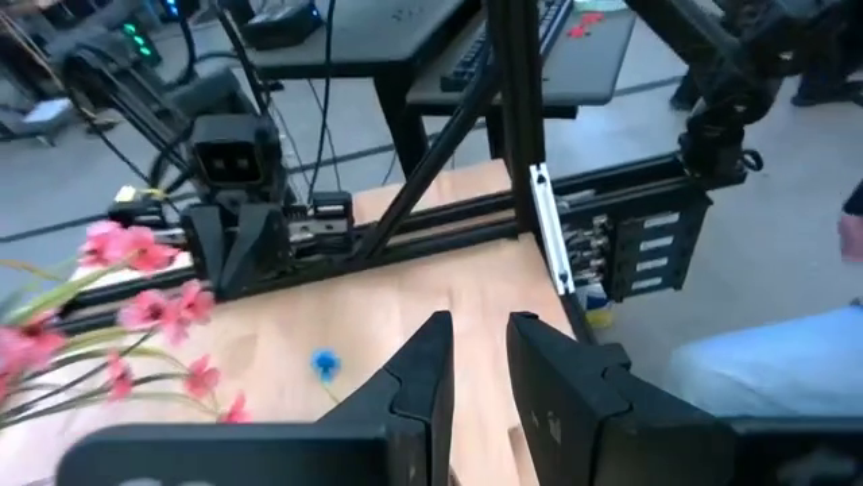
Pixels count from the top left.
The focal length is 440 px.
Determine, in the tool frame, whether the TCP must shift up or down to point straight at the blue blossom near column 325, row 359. down
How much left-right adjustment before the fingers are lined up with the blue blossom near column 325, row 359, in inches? left: 5.4 inches
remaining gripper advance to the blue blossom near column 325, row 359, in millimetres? 331 millimetres
